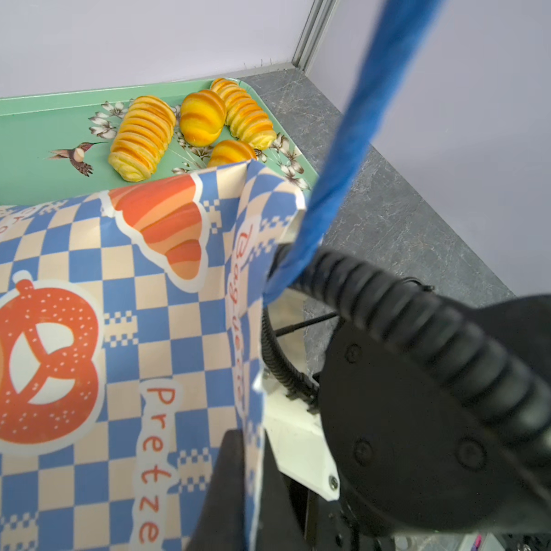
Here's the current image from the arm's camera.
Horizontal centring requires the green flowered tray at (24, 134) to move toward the right.
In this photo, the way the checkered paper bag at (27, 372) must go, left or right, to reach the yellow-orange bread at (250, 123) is right.
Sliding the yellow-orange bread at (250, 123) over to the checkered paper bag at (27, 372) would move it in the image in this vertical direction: down.
